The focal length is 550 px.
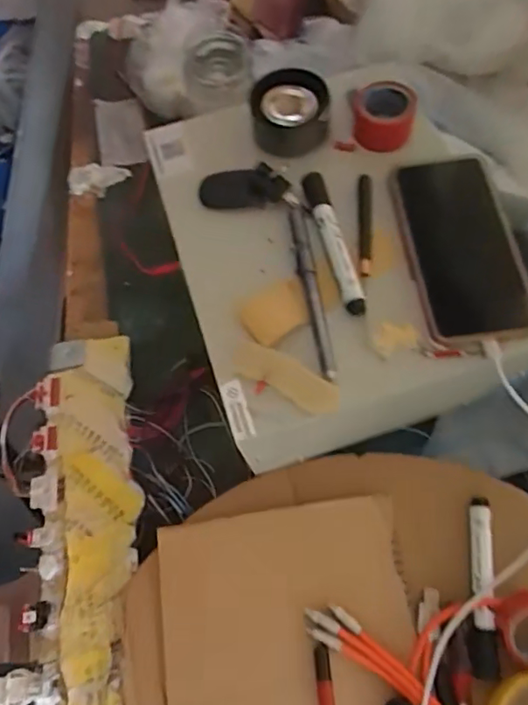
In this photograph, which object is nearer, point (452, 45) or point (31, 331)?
point (452, 45)

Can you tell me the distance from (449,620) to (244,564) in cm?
16.4

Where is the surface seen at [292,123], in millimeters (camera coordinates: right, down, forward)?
(24, -197, 474)

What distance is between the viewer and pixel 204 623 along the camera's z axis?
0.436m

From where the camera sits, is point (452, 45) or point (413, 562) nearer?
point (413, 562)

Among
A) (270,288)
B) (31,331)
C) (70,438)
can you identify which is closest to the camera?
(270,288)

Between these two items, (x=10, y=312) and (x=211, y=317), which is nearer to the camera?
(x=211, y=317)

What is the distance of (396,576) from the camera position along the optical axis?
45.1 centimetres

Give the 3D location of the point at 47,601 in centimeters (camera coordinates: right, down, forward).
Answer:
(-17.8, 20.4, 45.2)

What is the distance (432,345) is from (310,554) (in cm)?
19.7

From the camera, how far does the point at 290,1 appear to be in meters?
0.801

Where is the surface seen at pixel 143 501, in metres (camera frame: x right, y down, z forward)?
(-0.105, 0.131, 0.482)

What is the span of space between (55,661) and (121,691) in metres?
0.058

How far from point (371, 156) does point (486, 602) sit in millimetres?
383

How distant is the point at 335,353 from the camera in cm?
40.3

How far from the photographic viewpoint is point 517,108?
63.1 centimetres

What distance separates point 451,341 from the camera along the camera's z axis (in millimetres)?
403

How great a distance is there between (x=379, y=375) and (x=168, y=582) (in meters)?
0.239

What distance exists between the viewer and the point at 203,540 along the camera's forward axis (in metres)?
0.460

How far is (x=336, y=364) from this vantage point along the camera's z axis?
15.70 inches

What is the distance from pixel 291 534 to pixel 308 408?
12.7 cm

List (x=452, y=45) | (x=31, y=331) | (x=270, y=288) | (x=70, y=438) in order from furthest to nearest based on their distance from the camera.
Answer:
(x=31, y=331) > (x=452, y=45) > (x=70, y=438) > (x=270, y=288)

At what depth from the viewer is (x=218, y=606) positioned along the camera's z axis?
441mm
